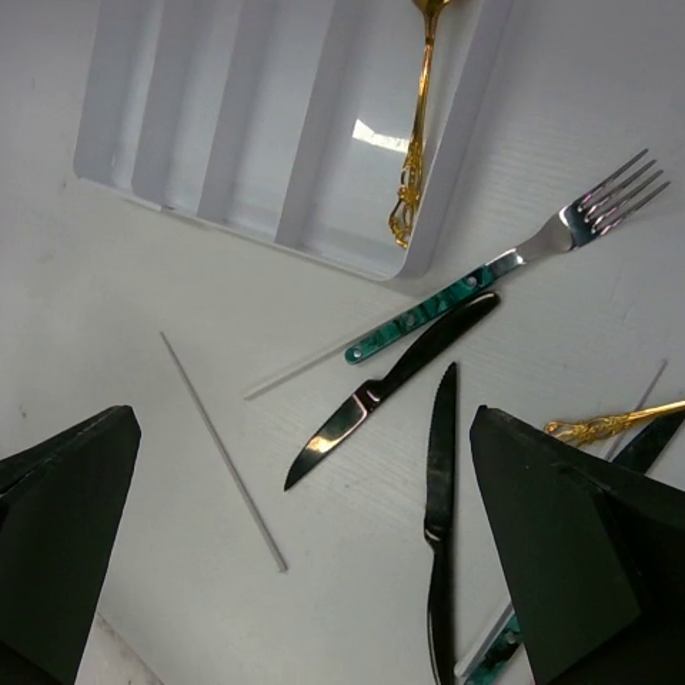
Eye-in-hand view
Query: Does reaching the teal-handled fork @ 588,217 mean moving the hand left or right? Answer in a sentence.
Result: From the hand's current position, the teal-handled fork @ 588,217 is to the right.
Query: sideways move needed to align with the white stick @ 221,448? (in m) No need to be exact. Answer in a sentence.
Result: Laterally, the white stick @ 221,448 lies away from the gripper tips by 0.07 m left.
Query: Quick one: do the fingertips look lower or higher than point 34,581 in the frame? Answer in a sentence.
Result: The fingertips are higher in the frame.
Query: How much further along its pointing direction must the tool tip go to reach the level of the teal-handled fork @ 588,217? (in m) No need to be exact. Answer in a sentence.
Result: The along-axis distance from the fingertips to the teal-handled fork @ 588,217 works out to 0.17 m.
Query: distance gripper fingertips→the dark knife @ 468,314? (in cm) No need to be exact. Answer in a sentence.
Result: Measured from the fingertips, the dark knife @ 468,314 is 22 cm away.
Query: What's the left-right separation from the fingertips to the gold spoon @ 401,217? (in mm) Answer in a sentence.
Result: The arm's lateral step to align the jaws with the gold spoon @ 401,217 is 64 mm right.
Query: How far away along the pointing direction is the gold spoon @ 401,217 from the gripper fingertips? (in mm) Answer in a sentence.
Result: The gripper's remaining advance to be level with the gold spoon @ 401,217 is 217 mm.
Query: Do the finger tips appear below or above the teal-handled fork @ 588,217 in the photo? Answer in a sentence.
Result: The finger tips appear below the teal-handled fork @ 588,217 in the photo.
